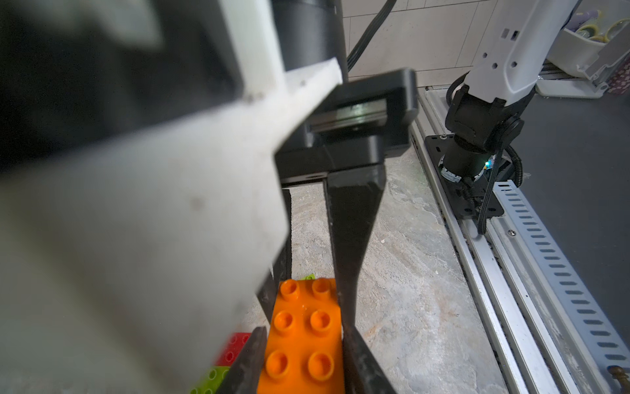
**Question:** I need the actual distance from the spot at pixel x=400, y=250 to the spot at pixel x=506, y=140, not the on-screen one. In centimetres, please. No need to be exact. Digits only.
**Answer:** 21

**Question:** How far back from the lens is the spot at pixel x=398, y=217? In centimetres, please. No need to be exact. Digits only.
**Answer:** 38

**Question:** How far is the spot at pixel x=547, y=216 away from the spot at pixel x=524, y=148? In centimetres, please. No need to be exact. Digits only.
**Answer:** 16

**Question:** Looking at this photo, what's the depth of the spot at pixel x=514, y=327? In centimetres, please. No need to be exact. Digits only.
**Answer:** 27

